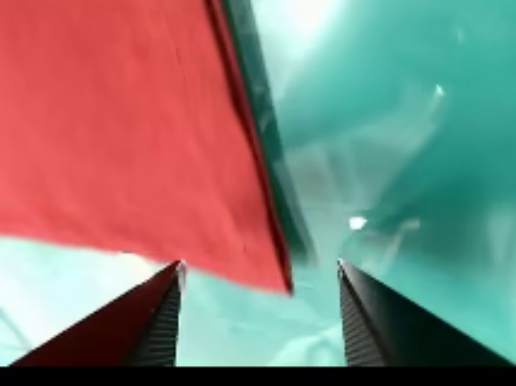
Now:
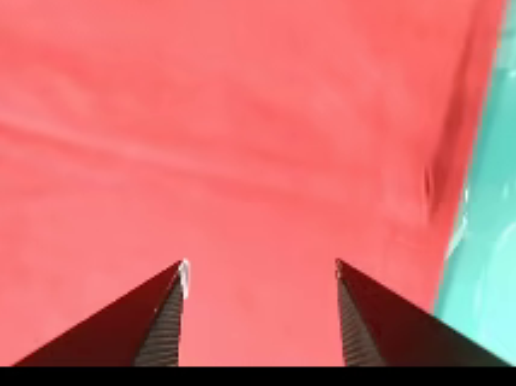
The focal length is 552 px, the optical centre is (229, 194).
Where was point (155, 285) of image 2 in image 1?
on the gripper
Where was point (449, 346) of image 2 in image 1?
on the gripper
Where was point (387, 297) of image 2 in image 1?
on the gripper
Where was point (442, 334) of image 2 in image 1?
on the gripper
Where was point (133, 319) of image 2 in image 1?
on the gripper
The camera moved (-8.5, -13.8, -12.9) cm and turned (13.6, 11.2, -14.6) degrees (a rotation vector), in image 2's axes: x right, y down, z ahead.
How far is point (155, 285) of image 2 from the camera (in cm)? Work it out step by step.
Same point in image 1: it moves with the camera, so can't triangulate
Depth by eye ≈ 14.3 cm
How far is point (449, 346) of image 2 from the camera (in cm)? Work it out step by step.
Same point in image 1: it moves with the camera, so can't triangulate
Depth by eye ≈ 11.6 cm
